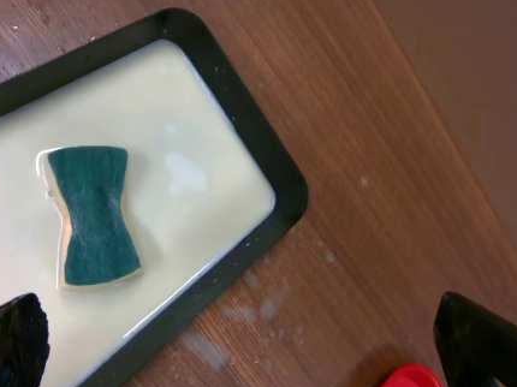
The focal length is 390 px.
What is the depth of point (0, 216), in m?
0.25
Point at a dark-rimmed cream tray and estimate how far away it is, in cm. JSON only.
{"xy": [253, 140], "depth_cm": 32.5}
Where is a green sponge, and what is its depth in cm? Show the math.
Position in the image: (97, 214)
Endpoints: (80, 146), (97, 286)
Size in pixels = sqrt((97 - 80)^2 + (286 - 146)^2) = 141 px
Real size: about 8.8 cm
Depth = focal length * real size / size in pixels = 390 * 8.8 / 141 = 24.3 cm
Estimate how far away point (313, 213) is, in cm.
36.4
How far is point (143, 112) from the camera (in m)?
0.30
